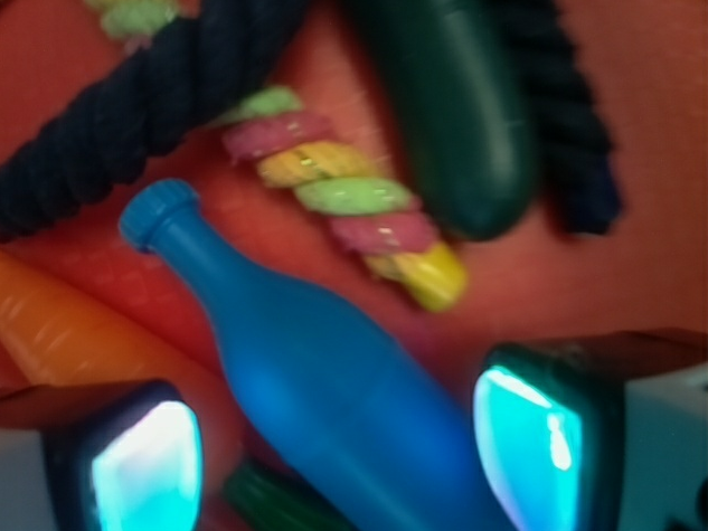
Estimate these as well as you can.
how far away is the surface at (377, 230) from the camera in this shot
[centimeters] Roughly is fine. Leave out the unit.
8
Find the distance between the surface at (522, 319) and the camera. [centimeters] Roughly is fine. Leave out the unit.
9
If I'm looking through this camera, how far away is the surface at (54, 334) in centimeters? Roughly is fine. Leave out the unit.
8
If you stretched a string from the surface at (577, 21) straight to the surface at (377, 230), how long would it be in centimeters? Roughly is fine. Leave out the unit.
8
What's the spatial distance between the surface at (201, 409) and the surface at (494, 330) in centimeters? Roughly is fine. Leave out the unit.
7
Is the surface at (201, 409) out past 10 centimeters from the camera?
No
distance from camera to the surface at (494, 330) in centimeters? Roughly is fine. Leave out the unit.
9
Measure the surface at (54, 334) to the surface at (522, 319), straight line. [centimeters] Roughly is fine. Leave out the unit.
11
